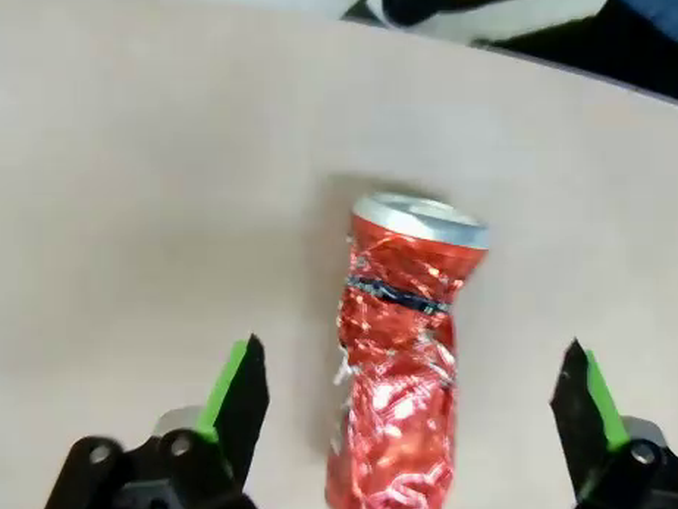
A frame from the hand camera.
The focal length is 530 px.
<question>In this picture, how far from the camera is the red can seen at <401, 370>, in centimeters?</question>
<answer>About 18.0 cm from the camera.</answer>
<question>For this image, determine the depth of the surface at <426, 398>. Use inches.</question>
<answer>Its depth is about 7.2 in.</answer>
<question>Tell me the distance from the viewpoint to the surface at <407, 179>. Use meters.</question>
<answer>I'd estimate 0.206 m.</answer>
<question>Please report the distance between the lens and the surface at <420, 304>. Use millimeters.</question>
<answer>I'd estimate 171 mm.</answer>
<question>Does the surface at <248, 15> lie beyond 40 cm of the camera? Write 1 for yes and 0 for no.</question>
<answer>0</answer>
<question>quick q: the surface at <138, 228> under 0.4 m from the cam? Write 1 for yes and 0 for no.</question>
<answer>1</answer>
